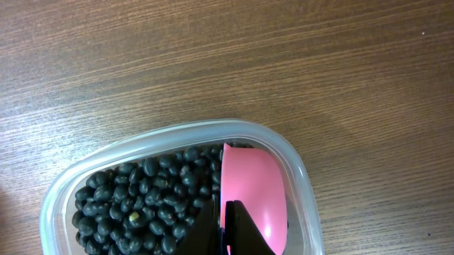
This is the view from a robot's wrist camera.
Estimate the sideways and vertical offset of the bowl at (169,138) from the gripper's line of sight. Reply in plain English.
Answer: Shift it 3.2 centimeters to the left and 1.0 centimeters up.
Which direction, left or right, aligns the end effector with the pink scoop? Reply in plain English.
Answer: Right, judging by the image.
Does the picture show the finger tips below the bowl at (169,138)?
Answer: Yes.
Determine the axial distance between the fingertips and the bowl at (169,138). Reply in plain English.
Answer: Around 4.5 centimeters to go.
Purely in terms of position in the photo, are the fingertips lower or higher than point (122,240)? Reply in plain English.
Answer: The fingertips are higher in the photo.
